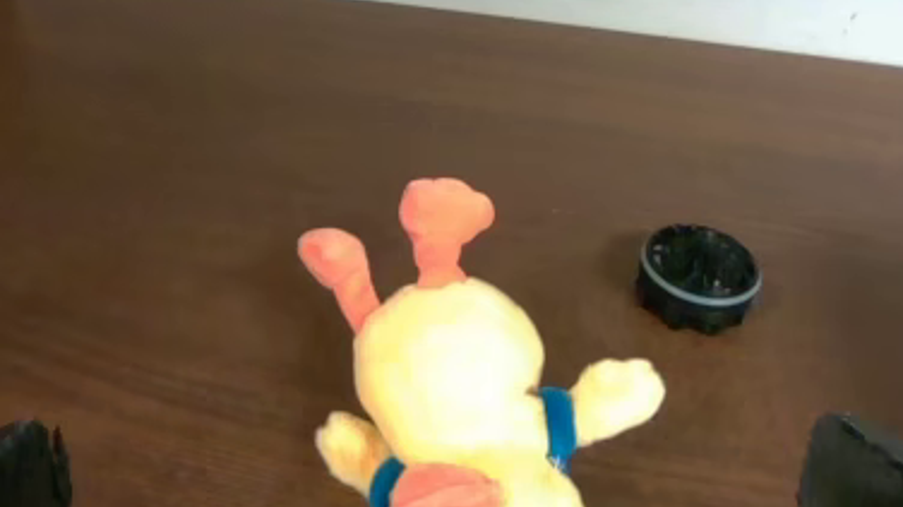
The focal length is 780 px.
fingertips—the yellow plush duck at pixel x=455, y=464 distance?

14.1cm, roughly.

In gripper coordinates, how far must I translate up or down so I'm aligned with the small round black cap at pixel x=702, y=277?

It's 12.2cm down.

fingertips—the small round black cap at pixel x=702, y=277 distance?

28.4cm, roughly.

